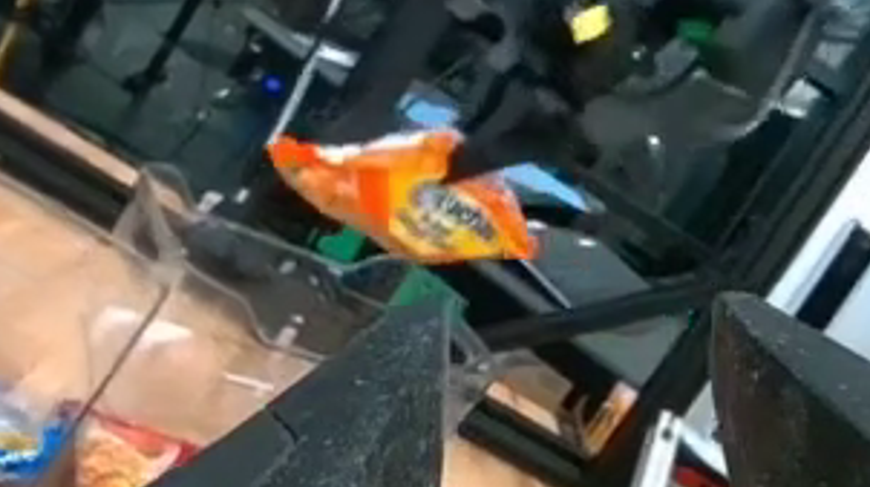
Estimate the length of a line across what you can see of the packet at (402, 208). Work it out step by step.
True size: about 7.4 cm
Edges: (398, 132), (405, 253)
Size in the image = sqrt((405 - 398)^2 + (253 - 132)^2) = 121 px
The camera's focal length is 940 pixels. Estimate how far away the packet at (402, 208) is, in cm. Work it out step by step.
Depth = focal length * true size / size in the image = 940 * 7.4 / 121 = 57.5 cm
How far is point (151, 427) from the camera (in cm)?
53.1
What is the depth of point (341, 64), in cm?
128.3
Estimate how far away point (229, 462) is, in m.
0.066
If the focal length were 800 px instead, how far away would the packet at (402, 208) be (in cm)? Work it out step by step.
Depth = focal length * true size / size in the image = 800 * 7.4 / 121 = 48.9 cm
